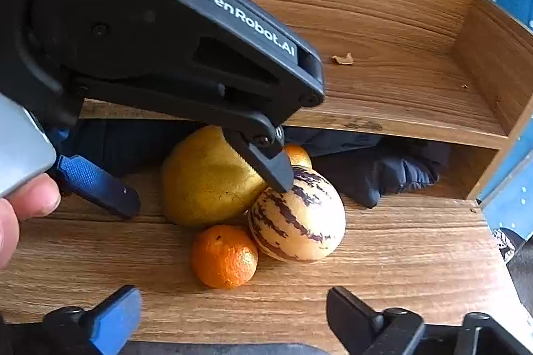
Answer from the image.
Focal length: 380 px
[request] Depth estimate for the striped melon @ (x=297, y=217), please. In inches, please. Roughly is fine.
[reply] 7 in
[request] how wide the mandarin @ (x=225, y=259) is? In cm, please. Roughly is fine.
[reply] 3 cm
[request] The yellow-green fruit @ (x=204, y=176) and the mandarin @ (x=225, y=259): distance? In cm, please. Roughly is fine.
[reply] 4 cm
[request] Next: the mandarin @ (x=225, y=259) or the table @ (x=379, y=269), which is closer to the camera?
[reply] the mandarin
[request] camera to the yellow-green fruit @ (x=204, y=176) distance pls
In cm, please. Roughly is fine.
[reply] 18 cm
